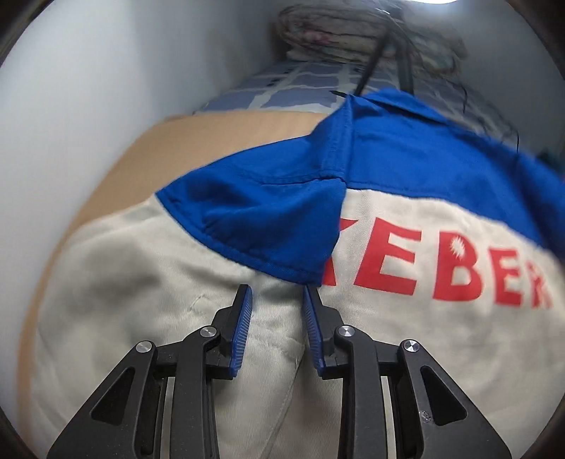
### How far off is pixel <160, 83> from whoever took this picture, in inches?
Looks like 11.0 in.

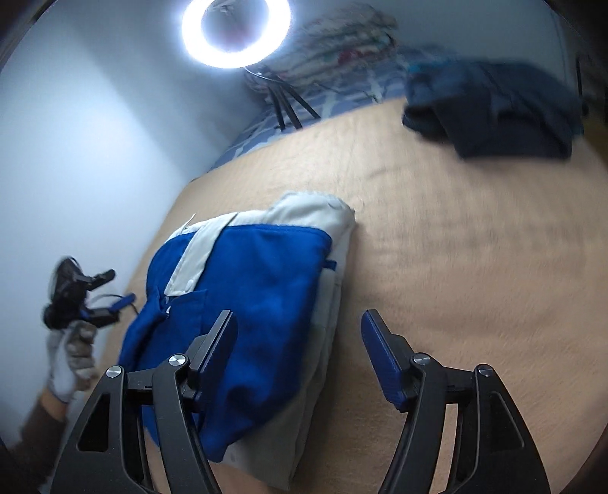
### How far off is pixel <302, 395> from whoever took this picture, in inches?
Looks like 5.1 in.

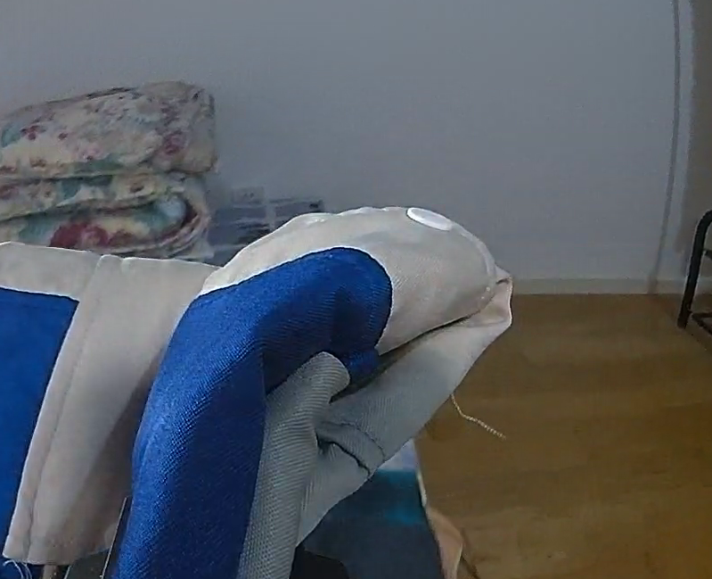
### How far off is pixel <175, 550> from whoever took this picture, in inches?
Looks like 2.6 in.

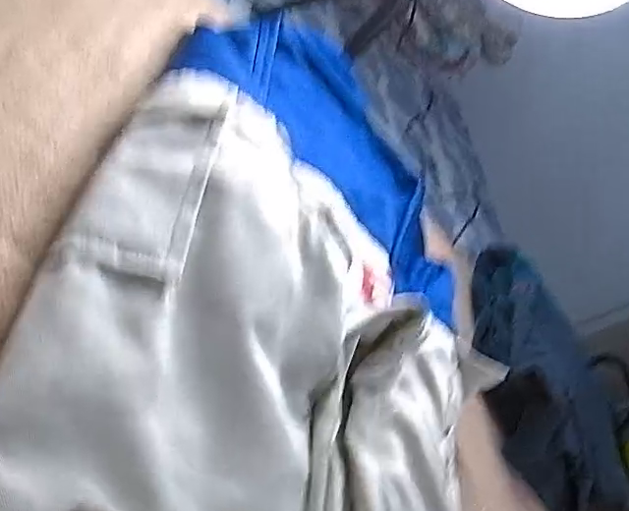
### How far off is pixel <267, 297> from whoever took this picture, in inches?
Looks like 10.3 in.

